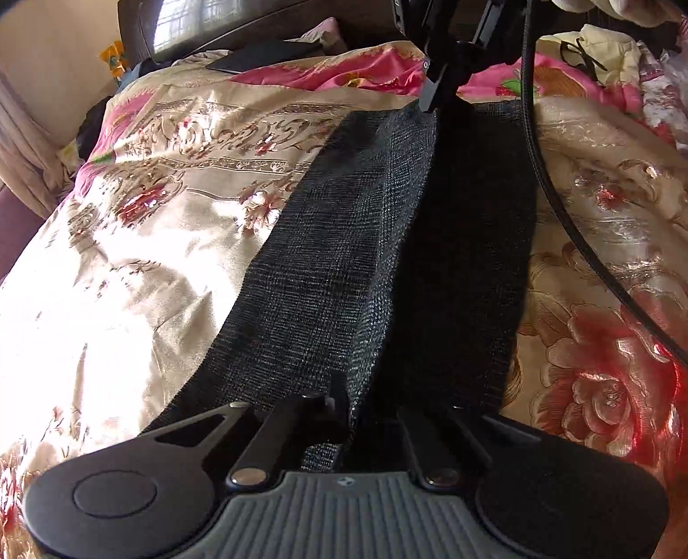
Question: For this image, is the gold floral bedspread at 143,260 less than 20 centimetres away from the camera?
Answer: Nope.

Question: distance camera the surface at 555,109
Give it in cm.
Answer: Approximately 23.3 centimetres.

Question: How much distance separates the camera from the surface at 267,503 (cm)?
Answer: Approximately 5.0 centimetres.

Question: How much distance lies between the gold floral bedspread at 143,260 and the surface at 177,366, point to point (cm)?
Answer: Approximately 20.0 centimetres.

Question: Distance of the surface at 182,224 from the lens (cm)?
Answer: Approximately 34.4 centimetres.

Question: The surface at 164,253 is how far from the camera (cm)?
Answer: Approximately 33.0 centimetres.

